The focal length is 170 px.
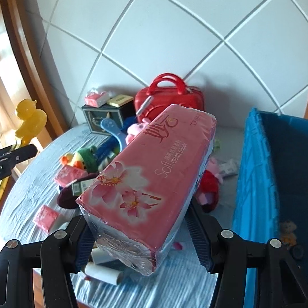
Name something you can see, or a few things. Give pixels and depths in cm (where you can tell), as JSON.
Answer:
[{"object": "red handbag", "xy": [170, 97], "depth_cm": 67.1}, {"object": "small toy", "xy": [287, 232]}, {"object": "crate", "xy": [255, 187], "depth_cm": 25.4}]

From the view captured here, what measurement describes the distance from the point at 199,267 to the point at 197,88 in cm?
66.4

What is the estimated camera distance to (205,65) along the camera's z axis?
68.4cm

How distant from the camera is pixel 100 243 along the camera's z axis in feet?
0.308

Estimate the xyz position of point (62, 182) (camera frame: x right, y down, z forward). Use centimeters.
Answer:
(-34.2, 10.8, 58.4)

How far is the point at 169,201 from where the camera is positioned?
0.076 metres

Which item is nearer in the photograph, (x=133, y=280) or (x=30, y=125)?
(x=30, y=125)

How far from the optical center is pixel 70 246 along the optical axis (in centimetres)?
6.6

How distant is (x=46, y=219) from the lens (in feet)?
1.676

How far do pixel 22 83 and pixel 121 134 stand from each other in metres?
0.834

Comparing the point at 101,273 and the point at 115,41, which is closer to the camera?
the point at 101,273

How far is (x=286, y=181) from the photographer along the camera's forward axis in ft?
1.510

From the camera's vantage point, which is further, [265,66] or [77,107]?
[77,107]

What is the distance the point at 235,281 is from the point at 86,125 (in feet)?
3.840

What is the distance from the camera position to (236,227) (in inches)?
12.98

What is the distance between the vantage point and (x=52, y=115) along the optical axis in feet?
3.335

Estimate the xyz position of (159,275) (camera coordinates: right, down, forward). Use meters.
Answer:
(0.020, 0.332, 0.396)

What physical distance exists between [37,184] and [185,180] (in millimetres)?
892
